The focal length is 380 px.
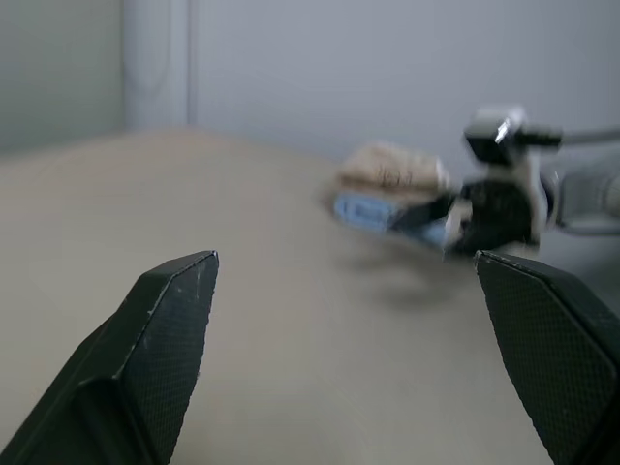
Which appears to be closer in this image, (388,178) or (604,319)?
(604,319)

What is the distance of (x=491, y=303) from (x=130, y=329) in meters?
0.081

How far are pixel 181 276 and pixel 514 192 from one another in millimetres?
314

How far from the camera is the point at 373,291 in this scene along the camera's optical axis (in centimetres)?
35.7

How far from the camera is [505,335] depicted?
0.087 m

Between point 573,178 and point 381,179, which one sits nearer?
point 573,178

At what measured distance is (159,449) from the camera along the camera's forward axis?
0.066m

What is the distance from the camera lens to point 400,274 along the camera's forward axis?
390 millimetres

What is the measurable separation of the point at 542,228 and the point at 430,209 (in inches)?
3.79

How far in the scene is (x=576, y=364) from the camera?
2.52 inches

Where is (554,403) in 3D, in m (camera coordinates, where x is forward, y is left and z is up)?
(0.069, -0.045, -0.031)

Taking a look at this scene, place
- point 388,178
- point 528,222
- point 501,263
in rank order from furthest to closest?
point 388,178 → point 528,222 → point 501,263

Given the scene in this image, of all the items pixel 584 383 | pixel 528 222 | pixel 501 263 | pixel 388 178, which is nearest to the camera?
pixel 584 383

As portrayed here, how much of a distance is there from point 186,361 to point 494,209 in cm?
30.7

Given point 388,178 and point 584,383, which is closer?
point 584,383

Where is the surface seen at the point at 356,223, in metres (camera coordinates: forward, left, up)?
(0.506, -0.061, 0.014)

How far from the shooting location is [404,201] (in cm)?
50.8

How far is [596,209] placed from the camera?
14.37 inches

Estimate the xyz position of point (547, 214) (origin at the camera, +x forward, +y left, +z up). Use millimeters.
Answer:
(336, -210, 17)

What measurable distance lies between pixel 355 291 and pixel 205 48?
0.819m

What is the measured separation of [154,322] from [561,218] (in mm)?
388

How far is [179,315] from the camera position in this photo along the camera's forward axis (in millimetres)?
75

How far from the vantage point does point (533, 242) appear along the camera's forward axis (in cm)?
32.7
